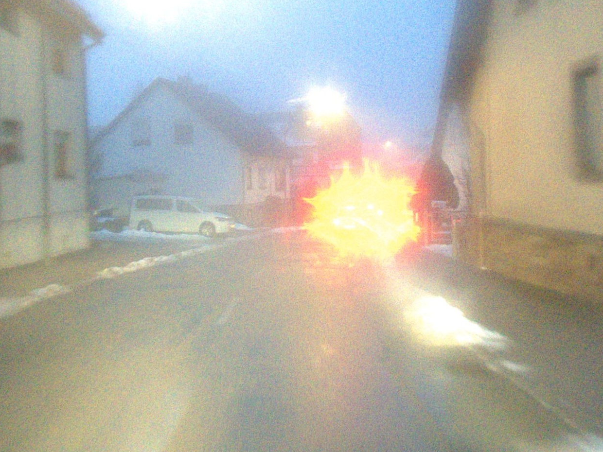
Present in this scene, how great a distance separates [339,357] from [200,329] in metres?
2.40

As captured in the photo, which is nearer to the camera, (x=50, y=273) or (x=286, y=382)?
(x=286, y=382)

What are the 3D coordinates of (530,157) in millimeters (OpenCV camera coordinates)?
(4259, -1214, 14770)

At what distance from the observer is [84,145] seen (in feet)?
77.4

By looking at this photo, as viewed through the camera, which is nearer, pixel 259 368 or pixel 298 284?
pixel 259 368

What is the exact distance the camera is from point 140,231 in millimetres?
33746

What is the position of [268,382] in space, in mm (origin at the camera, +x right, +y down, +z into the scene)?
(-297, 1336, 7083)

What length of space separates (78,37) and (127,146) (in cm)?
2487

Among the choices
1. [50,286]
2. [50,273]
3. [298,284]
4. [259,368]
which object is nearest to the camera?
[259,368]

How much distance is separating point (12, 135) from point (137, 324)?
950 centimetres

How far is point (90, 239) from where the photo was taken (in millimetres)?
23930

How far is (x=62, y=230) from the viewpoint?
68.8ft

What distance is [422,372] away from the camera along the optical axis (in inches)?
299

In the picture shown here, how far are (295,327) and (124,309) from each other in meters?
2.85

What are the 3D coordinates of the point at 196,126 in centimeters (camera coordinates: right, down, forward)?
(-629, -569, 4660)

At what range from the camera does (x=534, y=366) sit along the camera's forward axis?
777 centimetres

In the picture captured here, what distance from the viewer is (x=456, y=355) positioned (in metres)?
8.39

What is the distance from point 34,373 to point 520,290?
829cm

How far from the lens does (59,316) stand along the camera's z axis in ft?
34.8

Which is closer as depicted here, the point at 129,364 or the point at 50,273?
the point at 129,364

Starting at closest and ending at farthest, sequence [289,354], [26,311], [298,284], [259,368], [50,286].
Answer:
1. [259,368]
2. [289,354]
3. [26,311]
4. [50,286]
5. [298,284]

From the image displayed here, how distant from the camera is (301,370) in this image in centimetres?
751

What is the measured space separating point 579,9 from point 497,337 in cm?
549
